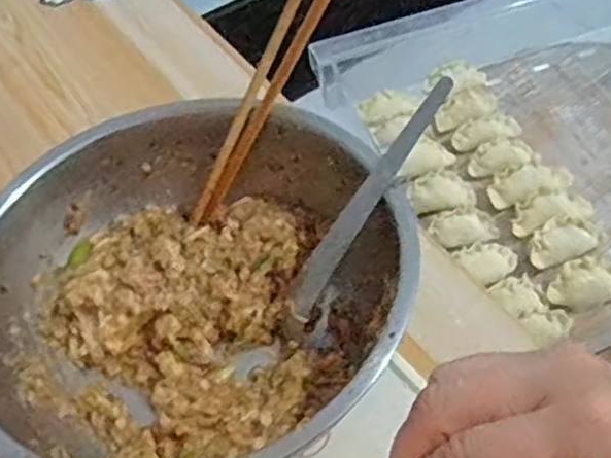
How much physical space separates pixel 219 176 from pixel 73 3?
31.6cm

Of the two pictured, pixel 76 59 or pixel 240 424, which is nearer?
pixel 240 424

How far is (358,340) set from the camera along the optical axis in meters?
0.410

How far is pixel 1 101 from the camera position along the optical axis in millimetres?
589

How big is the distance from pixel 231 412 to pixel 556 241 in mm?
288

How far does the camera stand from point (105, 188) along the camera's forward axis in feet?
1.506

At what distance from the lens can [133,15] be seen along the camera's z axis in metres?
0.651

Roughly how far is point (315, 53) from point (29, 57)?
0.769 ft

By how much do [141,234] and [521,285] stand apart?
265 mm

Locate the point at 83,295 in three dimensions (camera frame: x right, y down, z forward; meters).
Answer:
(-0.122, 0.038, 0.426)

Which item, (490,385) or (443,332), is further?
(443,332)

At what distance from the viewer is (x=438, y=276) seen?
0.445 meters

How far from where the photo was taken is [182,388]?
404mm

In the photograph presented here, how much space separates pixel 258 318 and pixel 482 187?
0.255 metres

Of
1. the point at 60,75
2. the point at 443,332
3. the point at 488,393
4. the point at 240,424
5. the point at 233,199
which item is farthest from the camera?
the point at 60,75

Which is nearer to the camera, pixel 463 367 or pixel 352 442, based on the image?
pixel 463 367

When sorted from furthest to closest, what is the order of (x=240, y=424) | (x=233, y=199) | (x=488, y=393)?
(x=233, y=199)
(x=240, y=424)
(x=488, y=393)

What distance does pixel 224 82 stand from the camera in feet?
1.892

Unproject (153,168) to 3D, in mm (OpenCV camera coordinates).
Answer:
(-91, -37, 463)

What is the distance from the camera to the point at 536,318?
0.503 m

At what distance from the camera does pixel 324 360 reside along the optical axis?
0.403 metres

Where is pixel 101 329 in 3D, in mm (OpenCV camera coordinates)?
(-111, 56, 420)

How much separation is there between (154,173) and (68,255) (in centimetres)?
7.0
